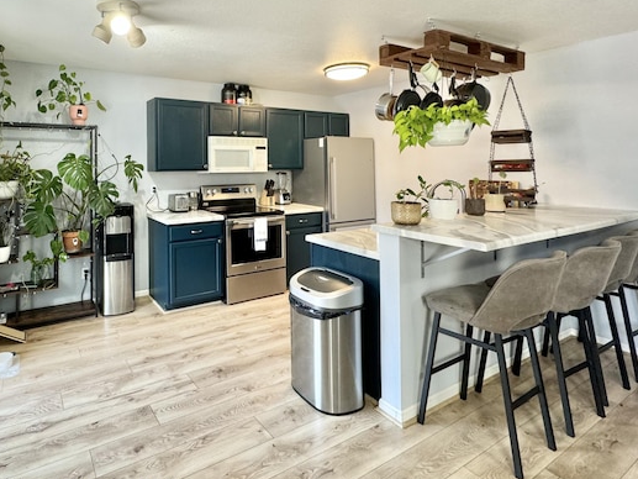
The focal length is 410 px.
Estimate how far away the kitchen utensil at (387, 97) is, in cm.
296.8
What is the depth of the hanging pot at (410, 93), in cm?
270.1
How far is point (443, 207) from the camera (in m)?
2.32
